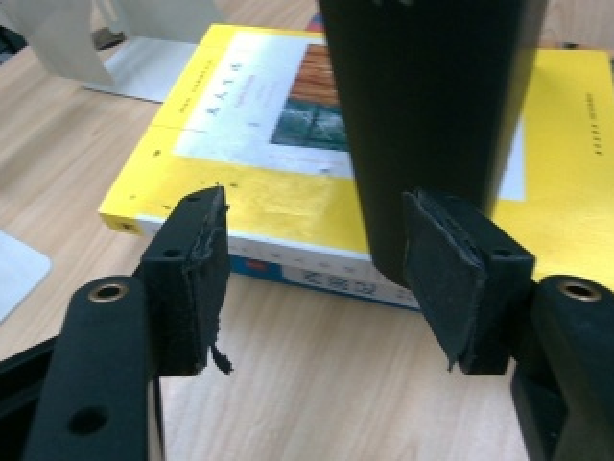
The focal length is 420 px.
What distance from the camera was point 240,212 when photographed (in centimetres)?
17.9

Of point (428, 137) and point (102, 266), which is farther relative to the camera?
point (102, 266)

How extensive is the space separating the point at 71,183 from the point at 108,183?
0.097 feet

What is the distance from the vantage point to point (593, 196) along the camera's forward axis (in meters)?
0.17

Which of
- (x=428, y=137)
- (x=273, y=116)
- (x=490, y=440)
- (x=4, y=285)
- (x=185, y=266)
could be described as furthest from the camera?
(x=4, y=285)

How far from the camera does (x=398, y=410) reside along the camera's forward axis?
18.6cm

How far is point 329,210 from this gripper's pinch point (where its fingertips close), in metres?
0.06

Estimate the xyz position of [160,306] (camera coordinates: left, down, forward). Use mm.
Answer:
(28, 14, 77)

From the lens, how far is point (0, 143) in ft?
1.09

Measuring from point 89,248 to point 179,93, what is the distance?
114 mm

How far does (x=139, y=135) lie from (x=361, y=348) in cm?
23.5

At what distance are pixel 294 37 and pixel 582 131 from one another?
15.7 cm

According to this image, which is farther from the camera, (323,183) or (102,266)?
(102,266)

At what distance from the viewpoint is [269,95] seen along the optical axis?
219mm

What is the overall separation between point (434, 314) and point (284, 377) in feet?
0.40

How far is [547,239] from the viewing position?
0.16m

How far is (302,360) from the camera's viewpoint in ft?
0.67

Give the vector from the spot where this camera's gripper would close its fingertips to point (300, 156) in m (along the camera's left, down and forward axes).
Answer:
(0.009, -0.036, 0.082)

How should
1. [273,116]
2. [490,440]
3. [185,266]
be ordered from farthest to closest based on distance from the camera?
1. [273,116]
2. [490,440]
3. [185,266]

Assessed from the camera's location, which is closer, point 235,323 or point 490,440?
point 490,440

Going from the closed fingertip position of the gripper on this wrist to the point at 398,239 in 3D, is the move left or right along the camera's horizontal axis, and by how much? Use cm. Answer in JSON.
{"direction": "right", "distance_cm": 2.4}

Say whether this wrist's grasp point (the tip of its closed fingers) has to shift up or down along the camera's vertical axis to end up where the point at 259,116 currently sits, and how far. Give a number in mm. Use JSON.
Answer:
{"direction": "up", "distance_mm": 60}

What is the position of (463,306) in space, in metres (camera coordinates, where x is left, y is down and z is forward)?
(-0.030, 0.015, 0.082)

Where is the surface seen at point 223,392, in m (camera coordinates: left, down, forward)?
(0.040, 0.078, 0.198)

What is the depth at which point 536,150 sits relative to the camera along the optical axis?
7.22 inches

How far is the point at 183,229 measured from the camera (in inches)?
3.33

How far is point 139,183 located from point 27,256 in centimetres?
12.5
